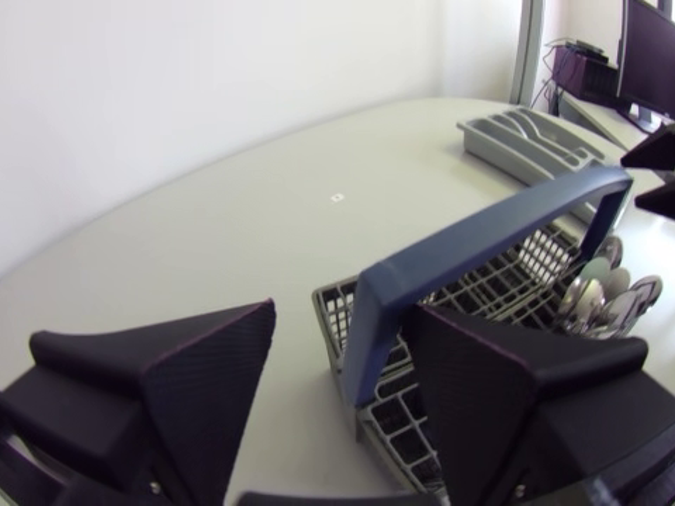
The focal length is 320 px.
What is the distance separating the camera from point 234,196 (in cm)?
50.2

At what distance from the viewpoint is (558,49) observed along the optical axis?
940 mm

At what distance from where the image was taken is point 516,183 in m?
0.50

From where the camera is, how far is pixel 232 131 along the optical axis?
597mm

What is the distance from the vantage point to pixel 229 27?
45.8cm

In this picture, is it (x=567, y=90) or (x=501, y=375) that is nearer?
(x=501, y=375)

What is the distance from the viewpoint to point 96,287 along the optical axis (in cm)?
36.8

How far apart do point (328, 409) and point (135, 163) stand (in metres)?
0.54

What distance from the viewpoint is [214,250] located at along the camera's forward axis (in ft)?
1.35

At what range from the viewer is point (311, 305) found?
1.131ft

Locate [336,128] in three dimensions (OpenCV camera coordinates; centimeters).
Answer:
(-0.2, -27.5, 66.9)

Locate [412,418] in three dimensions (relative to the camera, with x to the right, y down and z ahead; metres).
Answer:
(0.039, 0.087, 0.147)

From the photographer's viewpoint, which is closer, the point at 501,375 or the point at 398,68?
the point at 501,375

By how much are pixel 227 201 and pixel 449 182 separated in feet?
1.21

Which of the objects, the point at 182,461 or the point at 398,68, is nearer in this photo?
the point at 182,461

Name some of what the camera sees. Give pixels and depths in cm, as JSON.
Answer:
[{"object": "blue handle", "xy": [492, 239], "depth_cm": 10.0}, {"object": "spoons", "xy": [598, 297], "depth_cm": 16.4}]

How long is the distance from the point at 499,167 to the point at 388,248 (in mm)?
306

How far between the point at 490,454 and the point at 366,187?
47.0 cm
